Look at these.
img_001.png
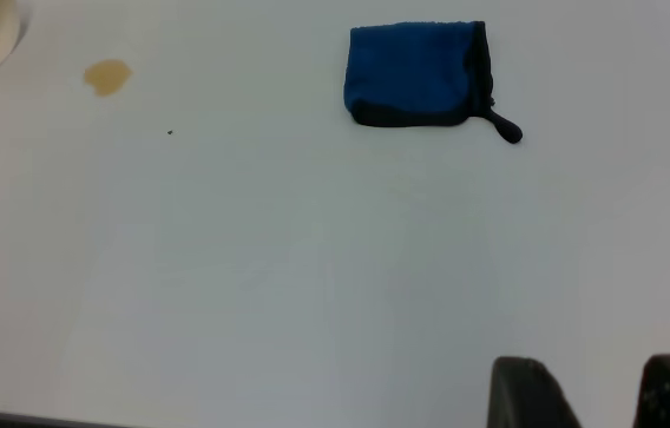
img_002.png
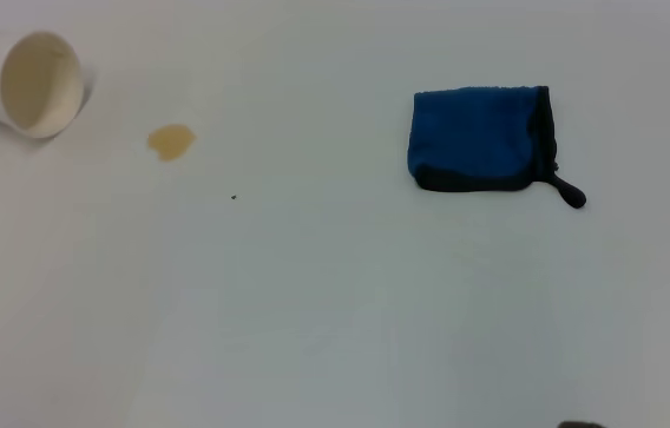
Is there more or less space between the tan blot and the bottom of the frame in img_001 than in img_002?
More.
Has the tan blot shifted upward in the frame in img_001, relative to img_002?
Yes.
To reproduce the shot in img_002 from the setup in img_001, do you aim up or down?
Up.
